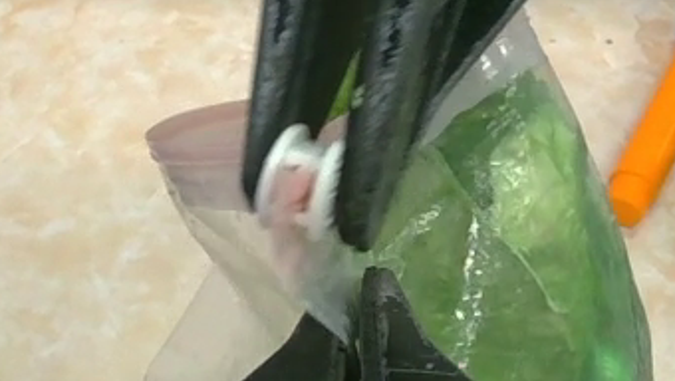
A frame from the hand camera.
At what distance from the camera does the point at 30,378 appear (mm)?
The camera is separated from the point at 30,378 by 487 millimeters.
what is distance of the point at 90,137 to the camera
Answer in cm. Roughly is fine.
From the viewpoint of this photo, the point at 90,137 is 62 centimeters away.
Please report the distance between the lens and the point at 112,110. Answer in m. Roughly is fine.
Looking through the camera, the point at 112,110 is about 0.64 meters away.
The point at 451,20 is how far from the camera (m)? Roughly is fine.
The z-distance from the camera to the point at 451,20 is 0.14 meters.
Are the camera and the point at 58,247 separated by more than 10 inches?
Yes
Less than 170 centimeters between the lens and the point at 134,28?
Yes
